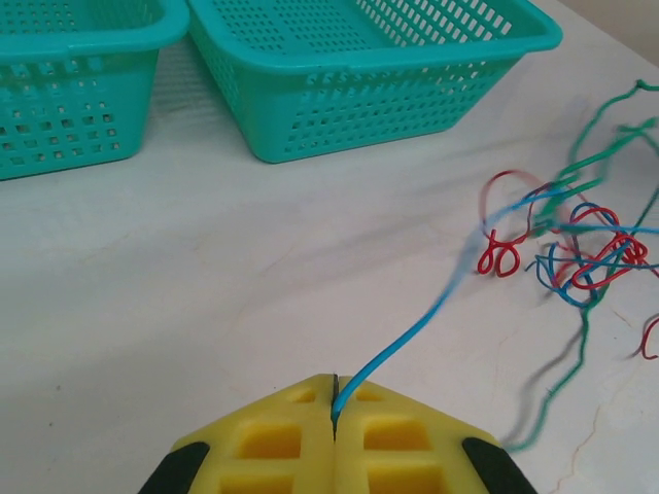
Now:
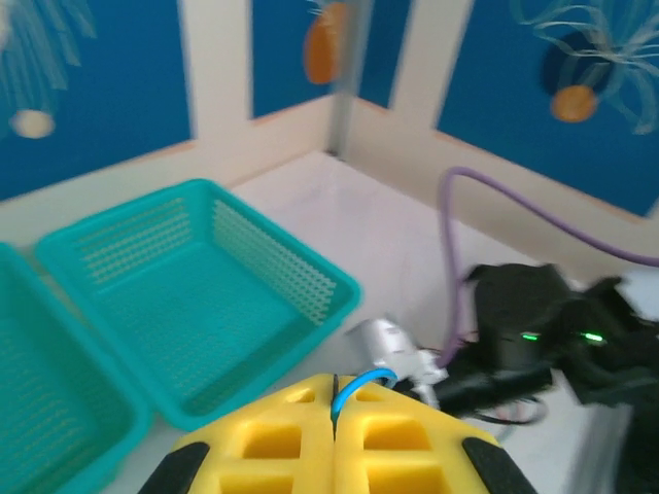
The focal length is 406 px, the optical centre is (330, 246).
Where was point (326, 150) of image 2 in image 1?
out of view
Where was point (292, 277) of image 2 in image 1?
[442, 24]
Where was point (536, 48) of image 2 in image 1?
out of view
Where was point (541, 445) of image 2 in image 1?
out of view
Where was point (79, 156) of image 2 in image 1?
out of view
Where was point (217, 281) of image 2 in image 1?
[331, 24]
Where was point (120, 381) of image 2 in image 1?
out of view
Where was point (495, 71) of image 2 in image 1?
out of view
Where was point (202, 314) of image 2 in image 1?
[300, 46]
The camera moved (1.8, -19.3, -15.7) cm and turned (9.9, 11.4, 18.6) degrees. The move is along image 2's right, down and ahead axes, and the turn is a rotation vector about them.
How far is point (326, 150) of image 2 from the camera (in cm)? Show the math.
Match in image 1: out of view, so can't triangulate
Depth ≈ 103.0 cm
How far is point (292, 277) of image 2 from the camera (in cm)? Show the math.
Match in image 1: (442, 24)
Lens distortion: small
Corrected for the turn = (442, 24) rotated by (-9.9, -11.4, -18.6) degrees = (296, 101)
Parallax in y = 101 − 277 = -176 px
Pixels from centre = 101 − 246 = -145 px
Depth = (focal length × move down − pixels from centre × move ahead) ÷ parallax = (406 × (-19.3) − (-145) × (-15.7)) ÷ (-176) = (-7835.8 − 2276.5) ÷ (-176) = -10112.3 ÷ (-176) = 57.5 cm
